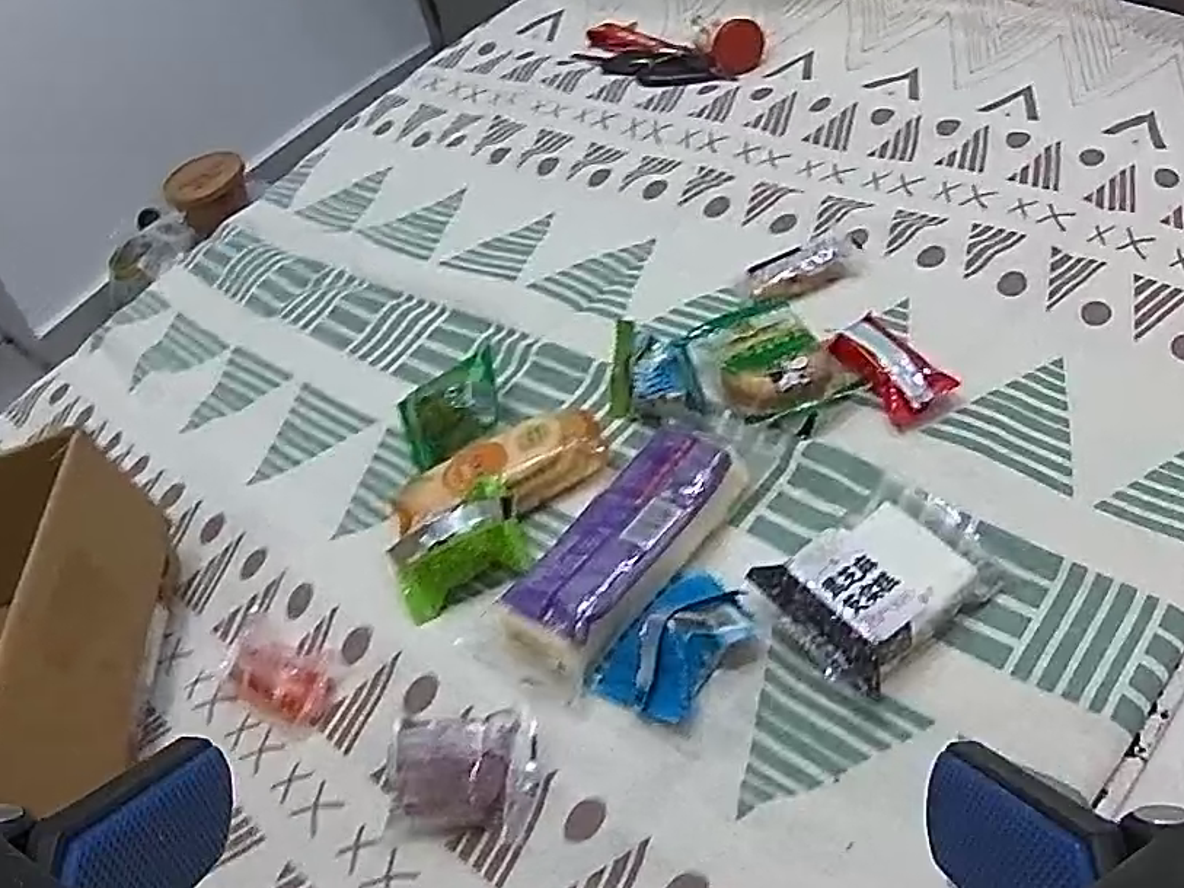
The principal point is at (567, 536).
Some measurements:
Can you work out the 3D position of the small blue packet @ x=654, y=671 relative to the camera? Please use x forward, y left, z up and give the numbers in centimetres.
(38.5, -2.8, -6.7)

